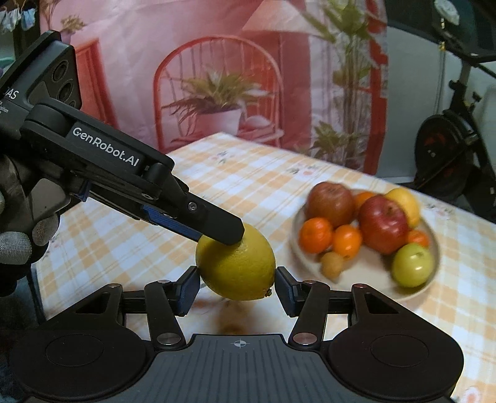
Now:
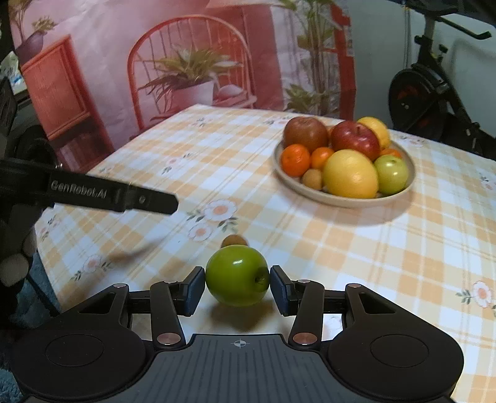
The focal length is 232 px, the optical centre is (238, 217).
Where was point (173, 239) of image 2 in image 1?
hidden
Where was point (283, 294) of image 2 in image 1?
on the gripper
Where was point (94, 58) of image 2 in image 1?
[120, 67]
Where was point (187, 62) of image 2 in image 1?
[216, 86]
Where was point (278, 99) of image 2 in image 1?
[306, 136]
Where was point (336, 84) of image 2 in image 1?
[366, 126]
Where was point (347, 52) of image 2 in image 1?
[381, 93]
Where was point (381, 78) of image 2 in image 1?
[411, 121]
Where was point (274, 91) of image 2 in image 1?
[302, 128]
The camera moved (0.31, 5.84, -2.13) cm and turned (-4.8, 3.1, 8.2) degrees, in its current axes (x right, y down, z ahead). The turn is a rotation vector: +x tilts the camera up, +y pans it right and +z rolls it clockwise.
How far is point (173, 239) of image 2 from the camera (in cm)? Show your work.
Match in image 1: hidden, so can't triangulate
Depth ≈ 25.2 cm
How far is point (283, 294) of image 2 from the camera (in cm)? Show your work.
Match in image 1: it moves with the camera, so can't triangulate
Depth ≈ 10.2 cm
